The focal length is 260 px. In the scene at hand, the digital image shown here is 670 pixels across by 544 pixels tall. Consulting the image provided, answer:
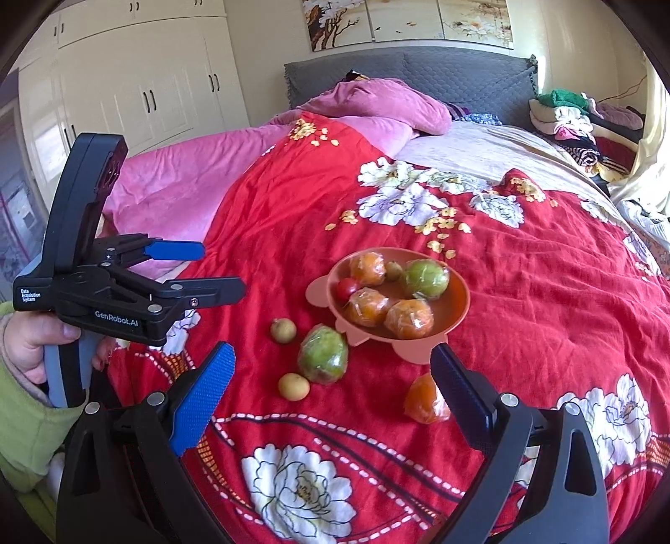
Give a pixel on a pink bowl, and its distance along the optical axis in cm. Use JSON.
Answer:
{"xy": [458, 293], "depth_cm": 24.2}

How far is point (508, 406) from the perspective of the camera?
0.060m

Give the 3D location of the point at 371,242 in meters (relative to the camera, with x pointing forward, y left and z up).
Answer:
(0.346, -0.055, 0.046)

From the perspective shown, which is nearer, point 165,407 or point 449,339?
point 165,407

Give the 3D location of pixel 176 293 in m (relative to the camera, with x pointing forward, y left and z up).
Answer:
(0.122, 0.084, -0.009)

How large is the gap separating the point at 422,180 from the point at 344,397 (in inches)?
17.72

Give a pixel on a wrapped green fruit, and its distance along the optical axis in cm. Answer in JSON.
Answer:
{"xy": [323, 355], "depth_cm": 20.6}

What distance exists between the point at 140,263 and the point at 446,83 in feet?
6.843

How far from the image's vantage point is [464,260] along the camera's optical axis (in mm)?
290

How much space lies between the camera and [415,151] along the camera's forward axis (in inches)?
28.89

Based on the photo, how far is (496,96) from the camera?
4.020 ft

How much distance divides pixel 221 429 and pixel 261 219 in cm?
34.8

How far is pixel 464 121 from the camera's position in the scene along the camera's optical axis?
1.263 meters

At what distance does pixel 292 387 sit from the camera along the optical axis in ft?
0.663

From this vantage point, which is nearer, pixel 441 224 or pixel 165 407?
pixel 165 407

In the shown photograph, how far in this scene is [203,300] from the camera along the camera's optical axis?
0.138 m

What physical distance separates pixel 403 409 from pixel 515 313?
0.155 m

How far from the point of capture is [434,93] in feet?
4.742

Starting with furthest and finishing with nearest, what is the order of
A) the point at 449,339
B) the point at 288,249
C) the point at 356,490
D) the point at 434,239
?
the point at 288,249 > the point at 434,239 > the point at 449,339 > the point at 356,490
